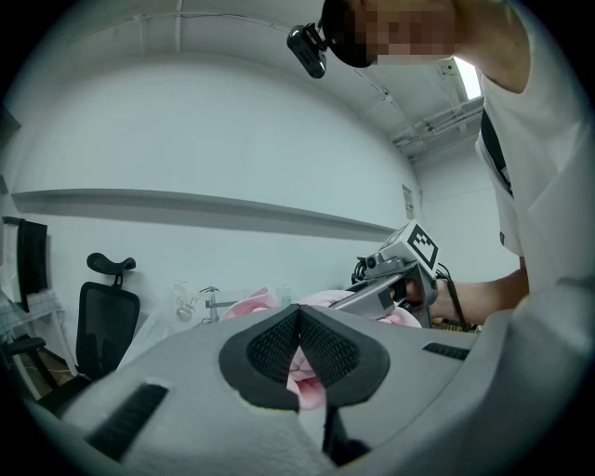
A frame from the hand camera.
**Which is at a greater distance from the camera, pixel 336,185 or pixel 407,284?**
pixel 336,185

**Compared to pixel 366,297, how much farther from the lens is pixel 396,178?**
about 59.1 inches

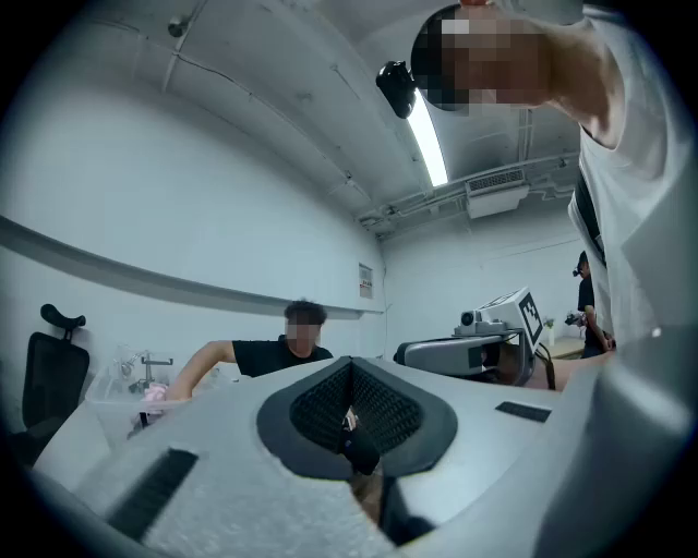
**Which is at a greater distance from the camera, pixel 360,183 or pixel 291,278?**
pixel 360,183

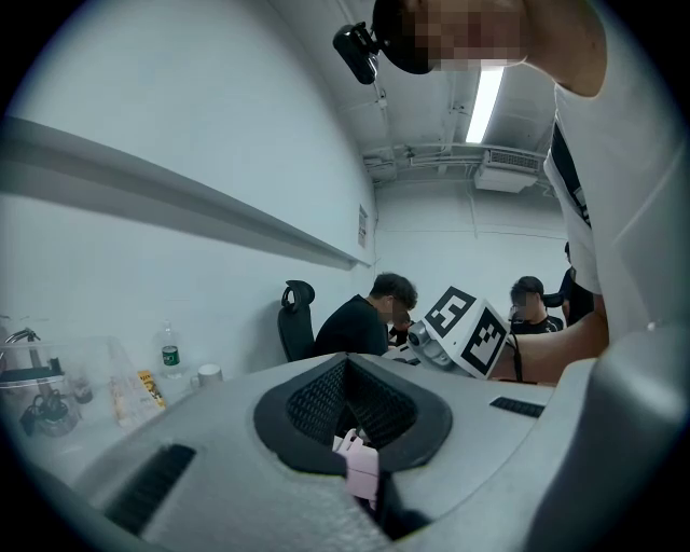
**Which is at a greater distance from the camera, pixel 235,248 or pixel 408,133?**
pixel 408,133

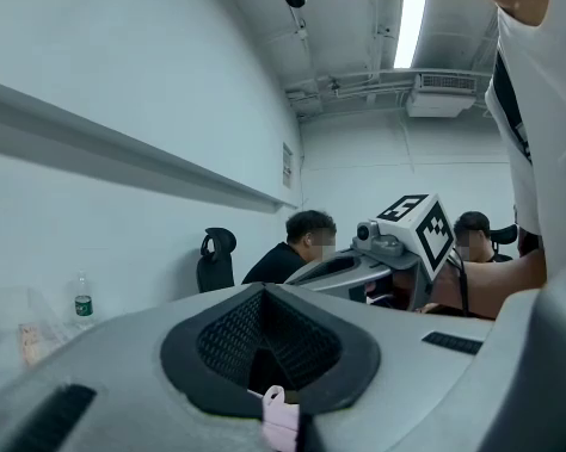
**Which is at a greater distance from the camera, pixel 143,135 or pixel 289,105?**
pixel 289,105

